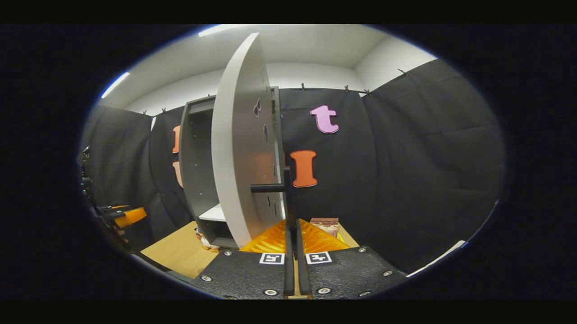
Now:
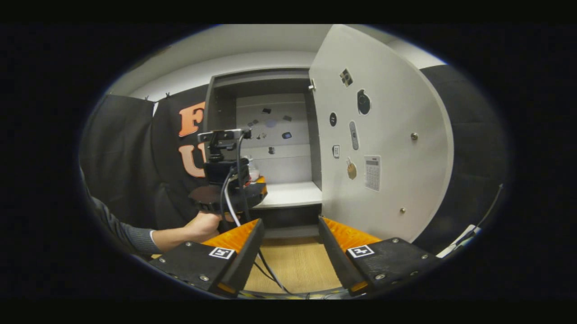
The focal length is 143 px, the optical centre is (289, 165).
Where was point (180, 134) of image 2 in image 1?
[173, 150]
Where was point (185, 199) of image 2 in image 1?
[178, 208]
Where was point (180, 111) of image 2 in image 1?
[174, 128]
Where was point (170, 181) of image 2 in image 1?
[164, 192]
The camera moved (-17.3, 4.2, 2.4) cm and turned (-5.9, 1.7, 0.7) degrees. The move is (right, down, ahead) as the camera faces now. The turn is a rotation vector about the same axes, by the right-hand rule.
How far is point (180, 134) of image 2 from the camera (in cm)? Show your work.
In image 1: (173, 150)
Lens distortion: too large to triangulate
Depth ≈ 88.0 cm
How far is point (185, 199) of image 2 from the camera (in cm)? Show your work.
In image 1: (178, 208)
Lens distortion: too large to triangulate
Depth ≈ 91.1 cm
